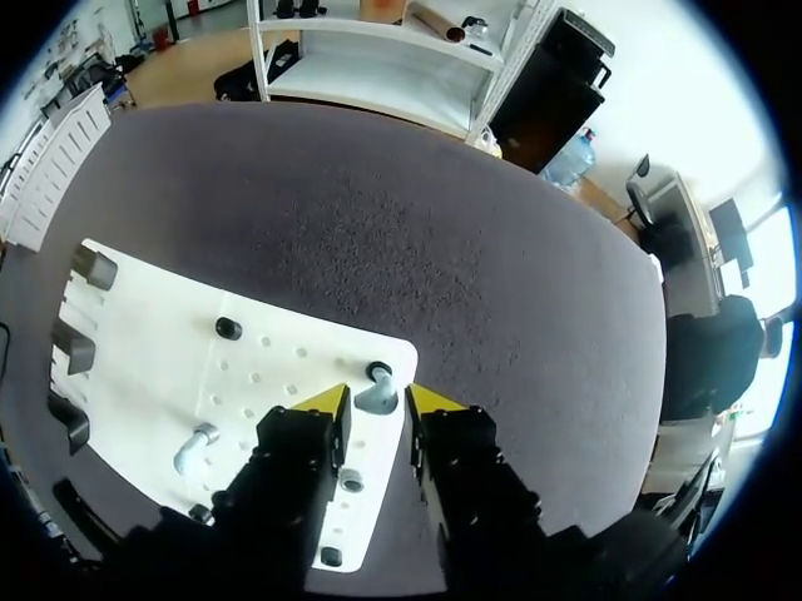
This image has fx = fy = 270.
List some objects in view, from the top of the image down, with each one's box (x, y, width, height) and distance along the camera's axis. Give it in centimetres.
- white metal shelf: [268, 54, 203, 84]; 107.7 cm
- blue water jug: [540, 128, 55, 61]; 102.0 cm
- black plastic ring: [214, 317, 29, 24]; 11.7 cm
- grey plastic peg: [355, 362, 43, 54]; 10.1 cm

